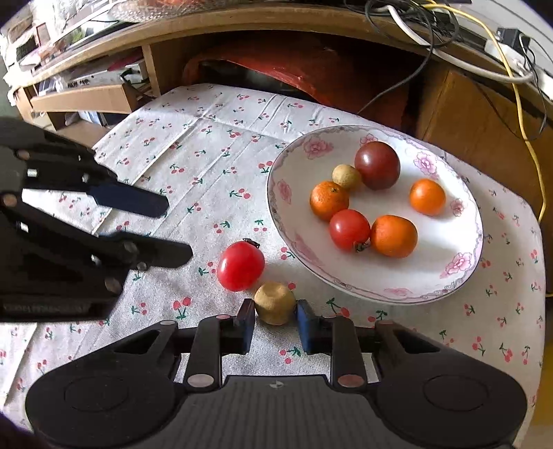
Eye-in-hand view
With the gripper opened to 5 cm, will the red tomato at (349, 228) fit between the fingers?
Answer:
yes
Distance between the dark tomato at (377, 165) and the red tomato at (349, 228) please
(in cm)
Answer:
roughly 6.9 cm
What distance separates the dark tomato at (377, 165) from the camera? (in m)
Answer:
roughly 0.195 m
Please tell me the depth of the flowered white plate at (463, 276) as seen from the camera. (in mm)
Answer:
roughly 142 mm
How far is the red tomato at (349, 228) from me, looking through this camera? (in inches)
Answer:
roughly 6.7 in
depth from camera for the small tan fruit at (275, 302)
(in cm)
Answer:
roughly 14.1 cm
